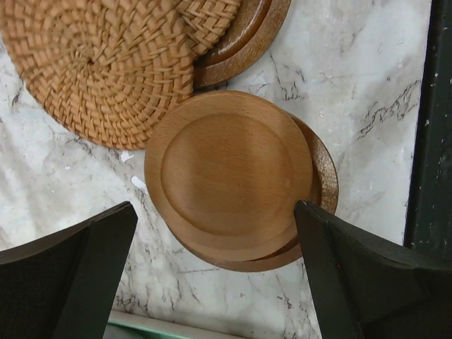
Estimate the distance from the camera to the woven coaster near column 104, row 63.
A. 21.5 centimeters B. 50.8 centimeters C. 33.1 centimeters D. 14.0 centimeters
D.

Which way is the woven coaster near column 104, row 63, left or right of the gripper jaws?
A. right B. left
B.

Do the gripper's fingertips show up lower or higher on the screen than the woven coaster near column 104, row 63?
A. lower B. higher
A.

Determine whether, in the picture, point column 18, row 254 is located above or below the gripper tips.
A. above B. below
B.

